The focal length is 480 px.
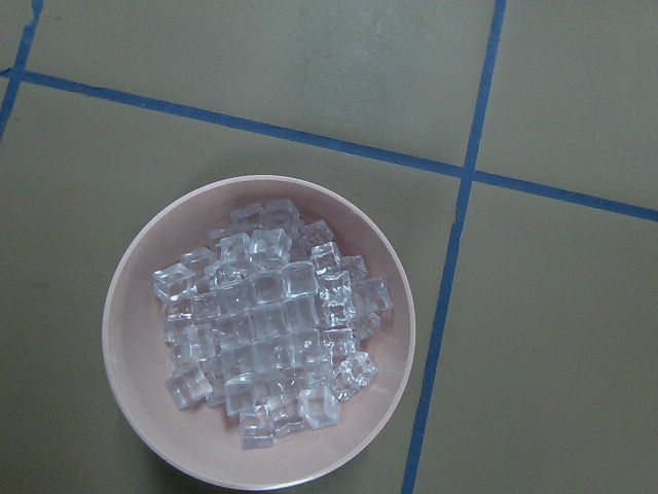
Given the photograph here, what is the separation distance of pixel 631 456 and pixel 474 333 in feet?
0.56

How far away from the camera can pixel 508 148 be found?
0.42 m

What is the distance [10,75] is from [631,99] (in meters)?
0.55

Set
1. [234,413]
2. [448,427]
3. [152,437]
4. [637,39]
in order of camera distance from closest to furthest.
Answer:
[152,437] < [234,413] < [448,427] < [637,39]

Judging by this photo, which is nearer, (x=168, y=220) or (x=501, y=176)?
(x=168, y=220)

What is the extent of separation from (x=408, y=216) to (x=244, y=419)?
0.697 feet

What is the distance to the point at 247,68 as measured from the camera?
42.0 cm

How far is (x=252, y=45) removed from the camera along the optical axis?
0.42 m

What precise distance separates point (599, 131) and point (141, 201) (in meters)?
0.41

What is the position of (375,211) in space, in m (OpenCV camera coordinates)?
(0.040, -0.030, 0.415)

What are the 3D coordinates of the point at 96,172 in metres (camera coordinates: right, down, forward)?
(-0.201, -0.063, 0.407)

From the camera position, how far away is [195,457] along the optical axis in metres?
0.32

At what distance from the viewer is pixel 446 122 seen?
0.42m

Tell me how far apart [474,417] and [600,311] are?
14.5cm

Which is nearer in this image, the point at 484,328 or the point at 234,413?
the point at 234,413

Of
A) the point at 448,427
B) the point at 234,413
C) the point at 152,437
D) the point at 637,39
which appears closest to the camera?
the point at 152,437

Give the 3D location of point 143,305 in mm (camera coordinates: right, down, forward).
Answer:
(-134, 43, 342)

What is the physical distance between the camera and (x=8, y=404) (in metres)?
0.39

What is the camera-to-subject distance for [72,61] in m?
0.41

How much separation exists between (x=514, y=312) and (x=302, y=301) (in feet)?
0.63

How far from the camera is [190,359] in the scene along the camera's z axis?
0.35m

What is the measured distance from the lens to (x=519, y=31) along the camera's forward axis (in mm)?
433

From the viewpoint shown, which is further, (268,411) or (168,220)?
(268,411)
